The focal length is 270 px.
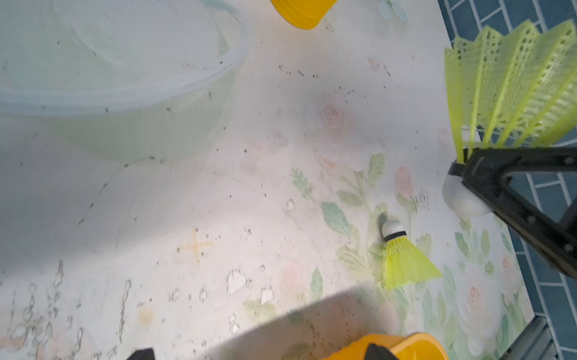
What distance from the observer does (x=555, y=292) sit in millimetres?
582

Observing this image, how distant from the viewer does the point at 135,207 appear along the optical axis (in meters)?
0.20

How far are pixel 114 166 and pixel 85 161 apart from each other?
1.9 cm

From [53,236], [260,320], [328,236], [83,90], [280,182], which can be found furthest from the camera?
[328,236]

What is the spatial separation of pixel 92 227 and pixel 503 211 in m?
0.25

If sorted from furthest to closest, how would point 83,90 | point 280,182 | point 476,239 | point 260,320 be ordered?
point 476,239 > point 280,182 > point 260,320 > point 83,90

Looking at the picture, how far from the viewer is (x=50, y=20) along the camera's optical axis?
0.20 meters

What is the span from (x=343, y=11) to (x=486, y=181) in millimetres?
387

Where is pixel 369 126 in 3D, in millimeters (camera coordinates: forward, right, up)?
(409, 114, 70)

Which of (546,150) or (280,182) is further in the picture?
(280,182)

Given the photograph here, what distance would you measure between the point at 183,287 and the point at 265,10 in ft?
1.02

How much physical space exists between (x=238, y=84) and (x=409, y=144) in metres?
0.30

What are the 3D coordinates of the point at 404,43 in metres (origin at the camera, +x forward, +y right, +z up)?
(0.531, 0.206, 0.230)

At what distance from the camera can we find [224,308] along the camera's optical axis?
0.23m

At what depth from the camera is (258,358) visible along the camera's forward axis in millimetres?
232

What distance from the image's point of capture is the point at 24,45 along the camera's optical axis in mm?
185

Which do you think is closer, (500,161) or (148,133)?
(500,161)

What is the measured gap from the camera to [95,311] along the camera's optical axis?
17.1 centimetres

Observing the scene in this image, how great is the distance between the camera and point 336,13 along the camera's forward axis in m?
0.43

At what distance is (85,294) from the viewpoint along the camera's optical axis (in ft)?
0.56

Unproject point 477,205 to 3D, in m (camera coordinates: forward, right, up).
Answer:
(0.143, 0.092, -0.012)

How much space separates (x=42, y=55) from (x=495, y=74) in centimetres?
28.9
